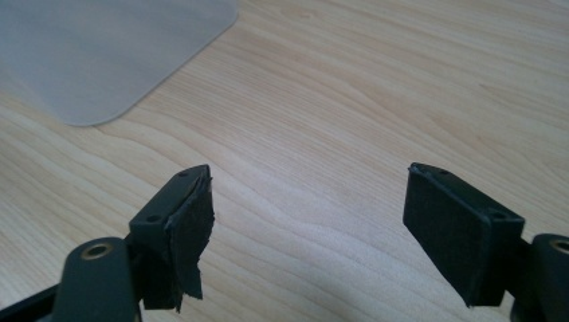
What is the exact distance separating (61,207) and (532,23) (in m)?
0.398

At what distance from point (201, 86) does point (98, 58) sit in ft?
0.295

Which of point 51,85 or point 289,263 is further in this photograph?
point 51,85

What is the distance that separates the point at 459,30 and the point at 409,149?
0.514 ft

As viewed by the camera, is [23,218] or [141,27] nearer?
[23,218]

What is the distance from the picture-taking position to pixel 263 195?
6.38 inches

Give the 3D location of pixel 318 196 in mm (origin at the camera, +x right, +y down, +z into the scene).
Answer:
(19, 20, 163)

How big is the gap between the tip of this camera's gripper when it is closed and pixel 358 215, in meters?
0.059

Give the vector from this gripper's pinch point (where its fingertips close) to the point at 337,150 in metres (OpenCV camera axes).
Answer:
(0.024, -0.013, 0.068)

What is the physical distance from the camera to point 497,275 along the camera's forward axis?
0.066 metres

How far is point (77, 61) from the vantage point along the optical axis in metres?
0.222

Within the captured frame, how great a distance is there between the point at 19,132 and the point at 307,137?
0.182 meters

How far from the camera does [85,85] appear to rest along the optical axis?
0.207 meters

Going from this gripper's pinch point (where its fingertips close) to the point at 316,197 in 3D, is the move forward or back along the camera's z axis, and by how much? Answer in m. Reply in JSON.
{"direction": "forward", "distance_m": 0.050}

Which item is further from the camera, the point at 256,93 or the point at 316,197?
the point at 256,93

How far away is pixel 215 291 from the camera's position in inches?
5.27

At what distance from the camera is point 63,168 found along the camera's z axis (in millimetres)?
168

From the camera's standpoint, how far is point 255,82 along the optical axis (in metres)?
0.213

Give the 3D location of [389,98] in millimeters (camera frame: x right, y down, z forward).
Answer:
(76, -44, 208)

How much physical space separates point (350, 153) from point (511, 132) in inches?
4.45

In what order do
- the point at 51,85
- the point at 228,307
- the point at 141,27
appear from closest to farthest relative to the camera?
the point at 228,307 → the point at 51,85 → the point at 141,27

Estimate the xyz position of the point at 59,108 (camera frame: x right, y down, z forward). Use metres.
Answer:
(-0.150, -0.035, 0.194)

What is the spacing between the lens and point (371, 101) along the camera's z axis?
0.674ft

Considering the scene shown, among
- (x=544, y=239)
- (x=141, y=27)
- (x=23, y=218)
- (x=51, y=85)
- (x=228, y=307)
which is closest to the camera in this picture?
(x=544, y=239)

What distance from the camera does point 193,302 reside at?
0.431 feet

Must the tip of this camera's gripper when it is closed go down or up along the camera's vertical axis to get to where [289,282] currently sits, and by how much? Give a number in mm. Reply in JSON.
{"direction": "down", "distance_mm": 51}
